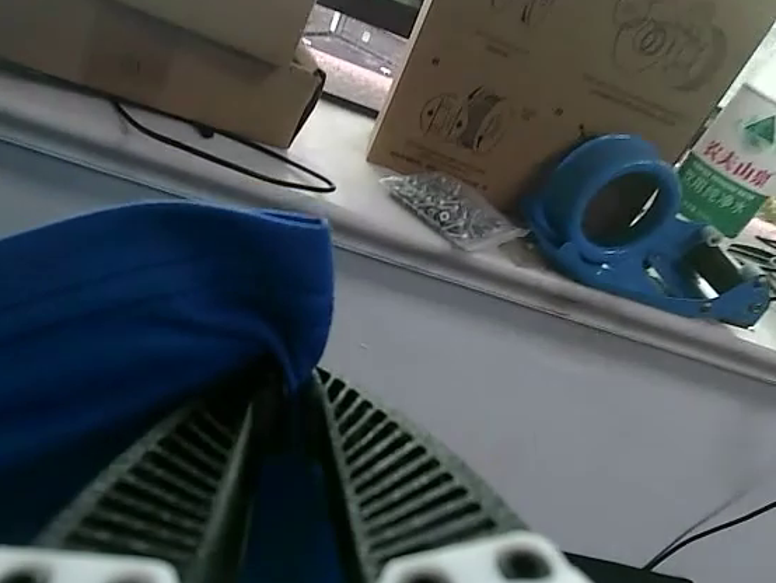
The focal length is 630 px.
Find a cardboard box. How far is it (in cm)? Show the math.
Pixel: (549, 42)
Endpoints: (399, 72), (736, 72)
Apparent size = 736 − 399 = 337 px
Actual size ≈ 20.7 cm
Depth = focal length × actual size / apparent size = 630 × 20.7 / 337 = 38.7 cm
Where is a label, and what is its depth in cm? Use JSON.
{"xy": [727, 173], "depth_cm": 44.9}
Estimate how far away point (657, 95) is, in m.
0.406
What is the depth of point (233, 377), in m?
0.125
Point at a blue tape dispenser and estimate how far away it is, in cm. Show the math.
Pixel: (666, 261)
Endpoints: (563, 160), (698, 315)
Apparent size = √((698 − 563)² + (315 − 160)²) = 206 px
Actual size ≈ 13.8 cm
Depth = focal length × actual size / apparent size = 630 × 13.8 / 206 = 42.2 cm
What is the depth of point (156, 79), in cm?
35.5
